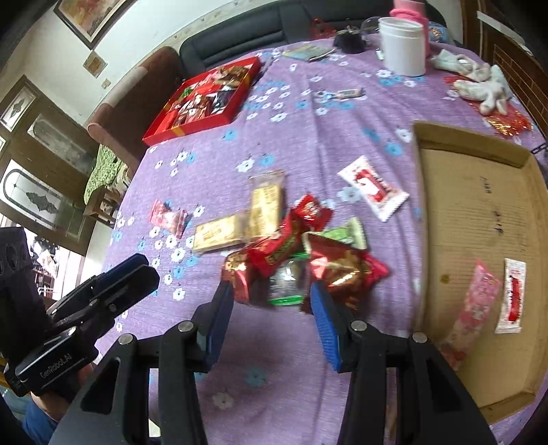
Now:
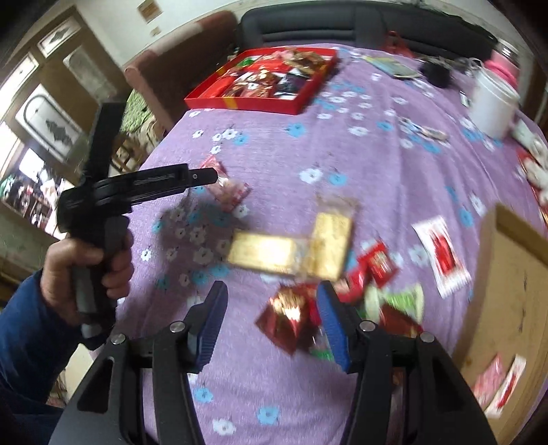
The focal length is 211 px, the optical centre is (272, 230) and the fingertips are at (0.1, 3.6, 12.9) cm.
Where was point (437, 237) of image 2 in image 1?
[361, 173]
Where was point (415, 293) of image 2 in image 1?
[352, 225]
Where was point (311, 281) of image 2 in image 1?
[255, 241]
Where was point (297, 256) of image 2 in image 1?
[240, 227]
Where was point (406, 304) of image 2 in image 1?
[343, 236]
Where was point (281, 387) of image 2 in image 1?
[257, 345]
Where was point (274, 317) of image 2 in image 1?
[227, 277]
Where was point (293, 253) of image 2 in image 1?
[237, 225]
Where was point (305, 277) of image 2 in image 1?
[250, 240]
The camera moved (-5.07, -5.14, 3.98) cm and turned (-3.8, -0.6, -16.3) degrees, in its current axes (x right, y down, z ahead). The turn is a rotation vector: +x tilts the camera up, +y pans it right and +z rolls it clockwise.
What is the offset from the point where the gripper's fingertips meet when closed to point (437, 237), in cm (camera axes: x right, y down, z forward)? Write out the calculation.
Match in image 1: (361, 173)
Lens distortion: too large to triangulate
Estimated depth ≈ 15.9 cm
Right of the camera ≈ 16.1 cm
Down from the camera ≈ 0.7 cm
From the fingertips = (right, down, depth) − fingertips = (16.1, 0.7, 15.9) − (0.1, 3.6, 12.9) = (16.0, -2.9, 3.0) cm
Between the fingers? no
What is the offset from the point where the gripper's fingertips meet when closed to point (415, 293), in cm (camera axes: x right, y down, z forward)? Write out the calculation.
Match in image 1: (352, 225)
Lens distortion: too large to triangulate
Estimated depth ≈ 15.0 cm
Right of the camera ≈ 12.7 cm
Down from the camera ≈ 5.7 cm
From the fingertips = (right, down, depth) − fingertips = (12.7, 5.7, 15.0) − (0.1, 3.6, 12.9) = (12.6, 2.1, 2.1) cm
Between the fingers? no
